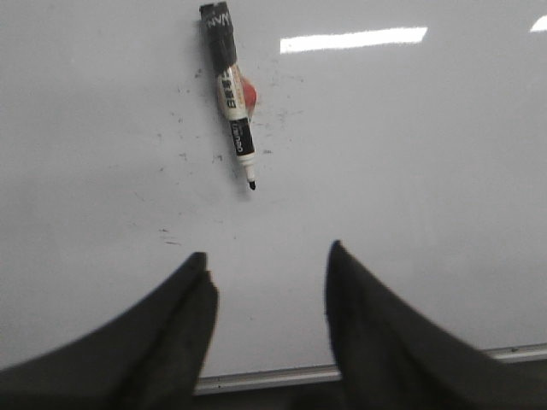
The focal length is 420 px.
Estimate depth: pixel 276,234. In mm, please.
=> About 360 mm
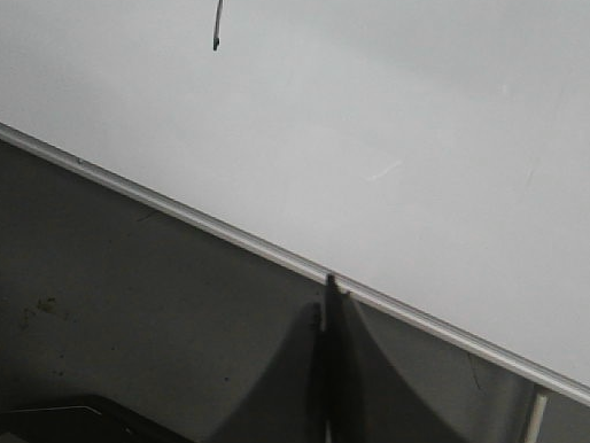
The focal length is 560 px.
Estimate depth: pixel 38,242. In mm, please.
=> About 1261 mm
